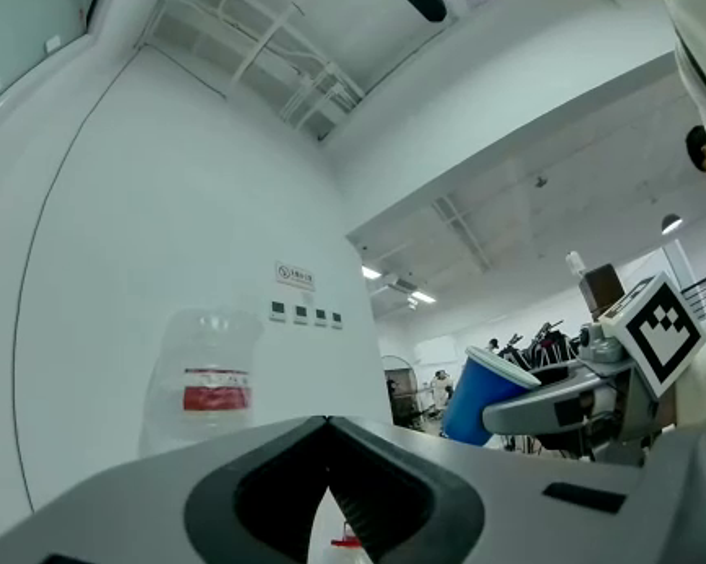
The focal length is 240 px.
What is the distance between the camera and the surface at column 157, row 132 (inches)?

35.1 in

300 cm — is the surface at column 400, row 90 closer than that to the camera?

Yes

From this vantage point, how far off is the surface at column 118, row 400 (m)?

0.475 m

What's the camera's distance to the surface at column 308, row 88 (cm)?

180.5 cm

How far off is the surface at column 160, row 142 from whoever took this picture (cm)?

89.3 cm

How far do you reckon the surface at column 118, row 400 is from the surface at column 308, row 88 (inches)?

95.6 in

